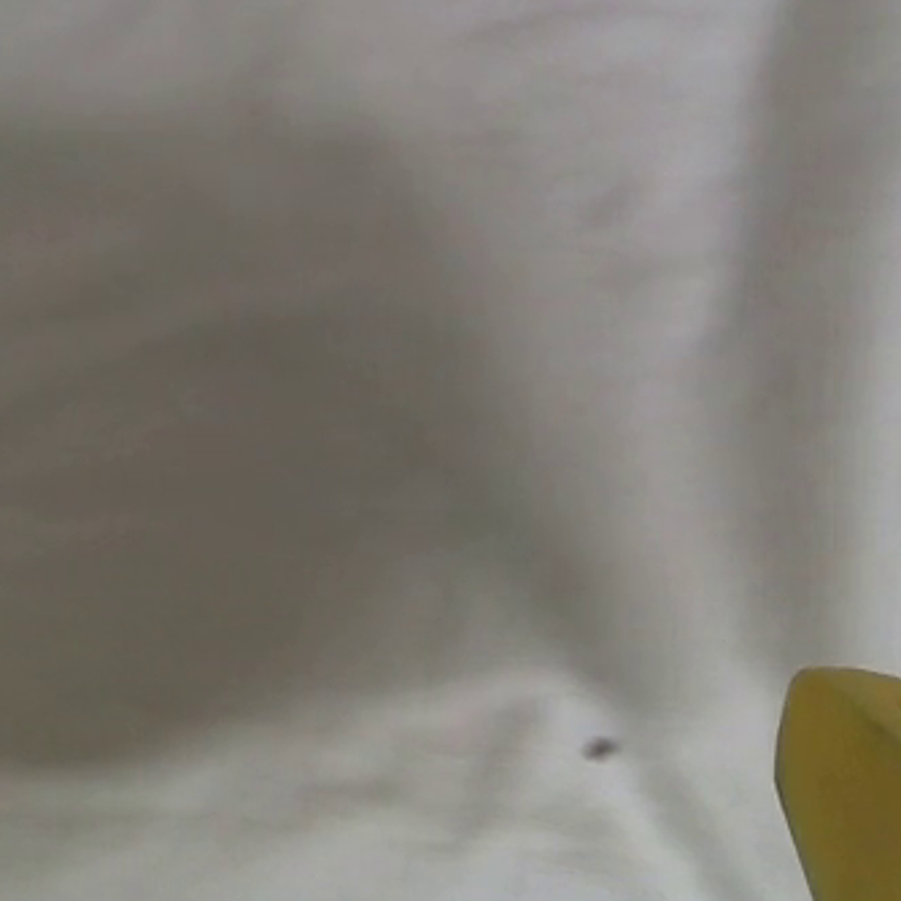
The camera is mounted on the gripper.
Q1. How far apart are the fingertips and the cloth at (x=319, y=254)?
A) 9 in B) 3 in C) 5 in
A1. B

